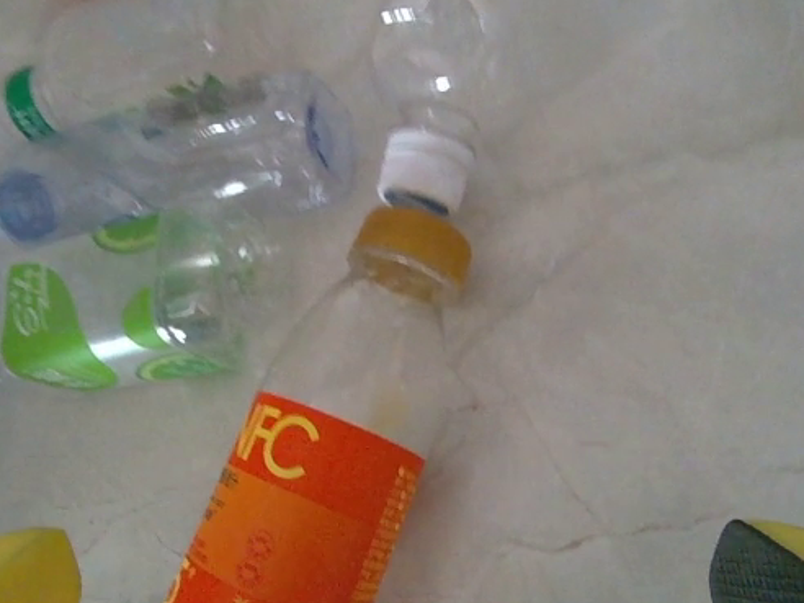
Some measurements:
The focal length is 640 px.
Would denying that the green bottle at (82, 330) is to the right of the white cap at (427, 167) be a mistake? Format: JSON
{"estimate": "no"}
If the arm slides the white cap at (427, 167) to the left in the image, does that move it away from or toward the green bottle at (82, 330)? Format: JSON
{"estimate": "toward"}
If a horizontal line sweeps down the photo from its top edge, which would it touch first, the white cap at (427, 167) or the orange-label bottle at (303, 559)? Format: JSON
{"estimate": "the white cap"}
